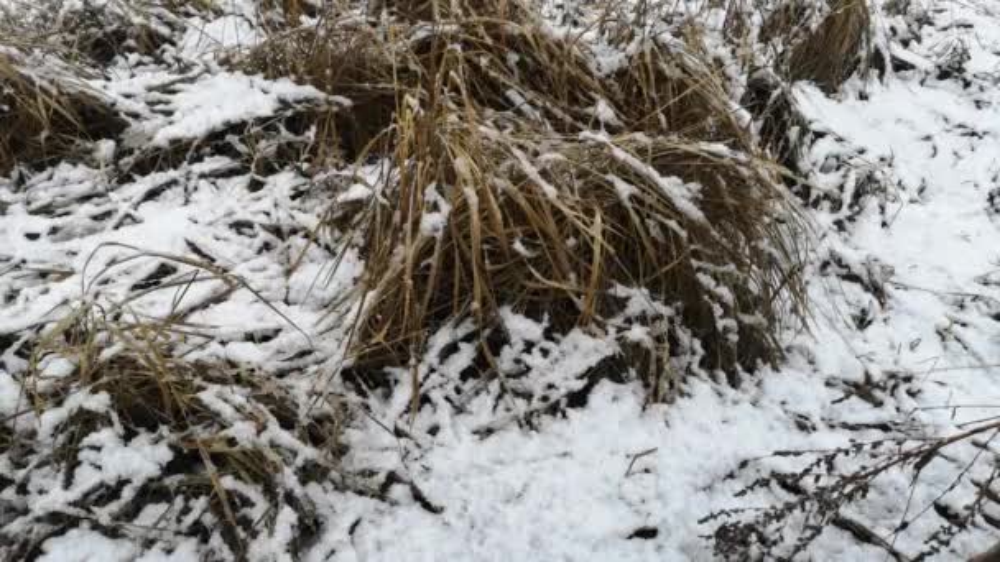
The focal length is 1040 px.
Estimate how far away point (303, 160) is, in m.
1.609
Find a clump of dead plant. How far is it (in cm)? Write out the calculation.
Location: (574, 235)
Endpoints: (357, 225), (795, 248)
Apparent span = sqrt((795 - 357)^2 + (248 - 225)^2) = 439 px
Actual span: about 58.0 cm
Distance = focal length * actual span / apparent span = 1040 * 58.0 / 439 = 137.4 cm
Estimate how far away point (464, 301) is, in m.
1.359
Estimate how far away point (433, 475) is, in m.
1.241
